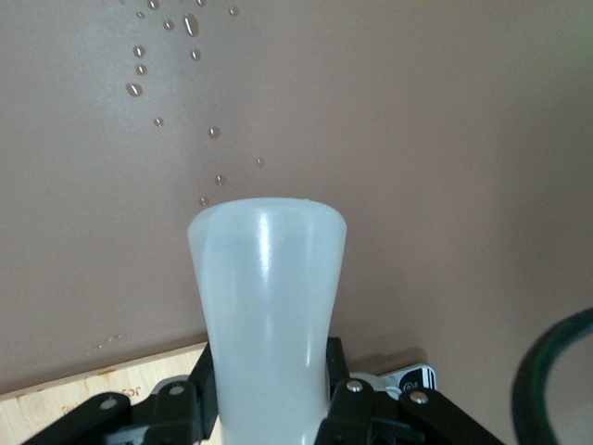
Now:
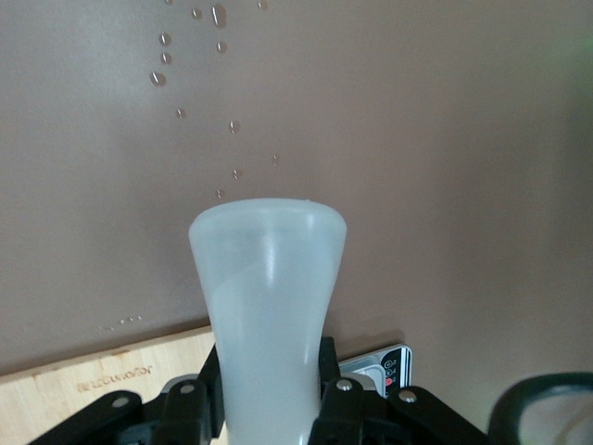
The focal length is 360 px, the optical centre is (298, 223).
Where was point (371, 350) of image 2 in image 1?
[386, 372]
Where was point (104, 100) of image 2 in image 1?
[82, 113]
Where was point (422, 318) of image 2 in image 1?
[443, 334]
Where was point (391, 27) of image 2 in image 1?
[372, 22]
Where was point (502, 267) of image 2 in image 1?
[534, 273]
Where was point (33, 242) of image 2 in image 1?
[18, 257]
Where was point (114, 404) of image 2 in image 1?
on the gripper
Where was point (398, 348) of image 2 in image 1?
[418, 368]
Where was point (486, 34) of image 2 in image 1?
[479, 21]
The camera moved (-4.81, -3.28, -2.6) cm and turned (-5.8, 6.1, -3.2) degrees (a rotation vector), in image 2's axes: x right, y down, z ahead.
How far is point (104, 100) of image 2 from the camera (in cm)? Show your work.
Match in image 1: (82, 113)
Lens distortion: small
Corrected for the turn = (82, 113) rotated by (5.8, -6.1, 3.2) degrees = (24, 47)
Parallax in x = 24 - 104 = -80 px
Pixels from centre = 24 - 298 = -274 px
Depth = (focal length * move right - pixels from centre * move ahead) / parallax = (360 * (-4.81) - (-274) * (-2.6)) / (-80) = (-1731.6 - 712.4) / (-80) = -2444 / (-80) = 30.6 cm
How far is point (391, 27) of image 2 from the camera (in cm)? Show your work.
Match in image 1: (372, 22)
Lens distortion: small
Corrected for the turn = (372, 22) rotated by (5.8, -6.1, 3.2) degrees = (349, -21)
Parallax in y = -21 - 27 = -48 px
Pixels from centre = -21 - 223 = -244 px
Depth = (focal length * move down - pixels from centre * move ahead) / parallax = (360 * (-3.28) - (-244) * (-2.6)) / (-48) = (-1180.8 - 634.4) / (-48) = -1815.2 / (-48) = 37.8 cm
